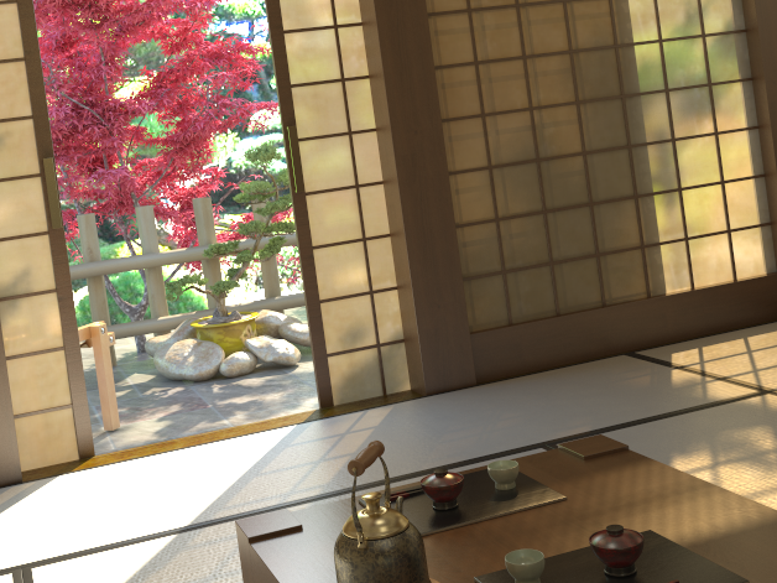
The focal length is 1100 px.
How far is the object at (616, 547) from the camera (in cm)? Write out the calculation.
Edges: (589, 540), (644, 540)
Physical size ≈ 10.2 cm
Size in the image = 644 - 589 = 55 px
Distance from the camera = focal length × physical size / size in the image = 1100 × 10.2 / 55 = 204.0 cm
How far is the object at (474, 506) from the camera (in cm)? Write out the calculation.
Edges: (406, 518), (542, 483)
Physical size ≈ 32.8 cm
Size in the image = √((542 - 406)² + (518 - 483)²) = 140 px
Distance from the camera = focal length × physical size / size in the image = 1100 × 32.8 / 140 = 257.7 cm
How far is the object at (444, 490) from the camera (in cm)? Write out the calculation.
Edges: (420, 484), (463, 484)
Physical size ≈ 9.8 cm
Size in the image = 463 - 420 = 43 px
Distance from the camera = focal length × physical size / size in the image = 1100 × 9.8 / 43 = 250.7 cm
